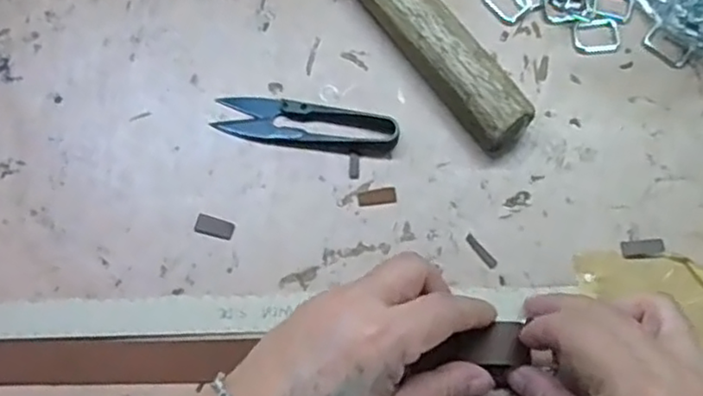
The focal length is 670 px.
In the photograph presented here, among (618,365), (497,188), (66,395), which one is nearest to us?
(618,365)

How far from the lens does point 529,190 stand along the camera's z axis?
35.0cm

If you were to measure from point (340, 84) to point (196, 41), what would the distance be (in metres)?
0.086

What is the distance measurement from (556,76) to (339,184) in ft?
0.441

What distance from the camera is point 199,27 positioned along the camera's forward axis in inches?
15.04

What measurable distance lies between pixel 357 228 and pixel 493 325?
8.3cm

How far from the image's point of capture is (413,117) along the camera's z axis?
365mm

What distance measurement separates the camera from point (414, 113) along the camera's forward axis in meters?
0.366

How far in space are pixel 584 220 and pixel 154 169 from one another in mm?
225

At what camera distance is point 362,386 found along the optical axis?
0.265 m

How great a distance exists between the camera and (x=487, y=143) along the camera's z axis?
344 mm

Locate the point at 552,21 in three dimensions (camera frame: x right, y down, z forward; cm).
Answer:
(11.3, -9.9, 38.0)

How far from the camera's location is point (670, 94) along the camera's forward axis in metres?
0.367

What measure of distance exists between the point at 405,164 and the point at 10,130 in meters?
0.213

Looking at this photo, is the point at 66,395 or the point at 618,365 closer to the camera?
the point at 618,365

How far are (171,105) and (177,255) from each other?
0.280 ft

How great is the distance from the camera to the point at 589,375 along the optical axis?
26.2 cm

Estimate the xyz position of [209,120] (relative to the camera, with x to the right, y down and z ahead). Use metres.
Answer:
(-0.077, -0.042, 0.364)

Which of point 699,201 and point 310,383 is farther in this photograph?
point 699,201

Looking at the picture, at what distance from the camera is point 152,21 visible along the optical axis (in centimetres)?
38.5

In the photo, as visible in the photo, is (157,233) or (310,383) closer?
(310,383)

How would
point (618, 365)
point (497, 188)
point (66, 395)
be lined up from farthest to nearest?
point (497, 188)
point (66, 395)
point (618, 365)

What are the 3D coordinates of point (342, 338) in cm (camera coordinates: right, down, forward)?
(-0.4, 5.6, 27.0)
